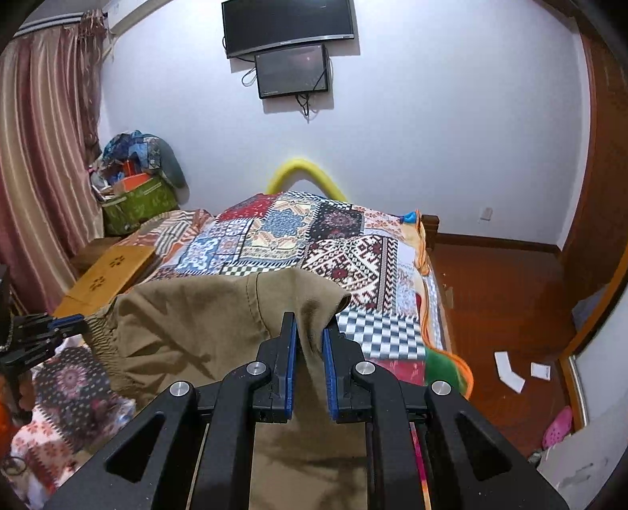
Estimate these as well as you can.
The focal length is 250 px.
[request] Relative to the camera, is the wooden floor @ x=501, y=308 farther off than point x=118, y=184?
A: No B: Yes
[reply] A
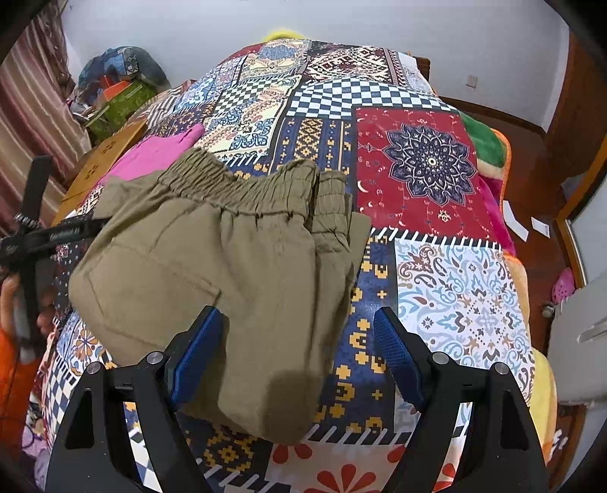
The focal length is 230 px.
[request] Relative to the camera, is the elastic waistband @ x=242, y=189 farther off than point x=283, y=412?
A: Yes B: No
[reply] A
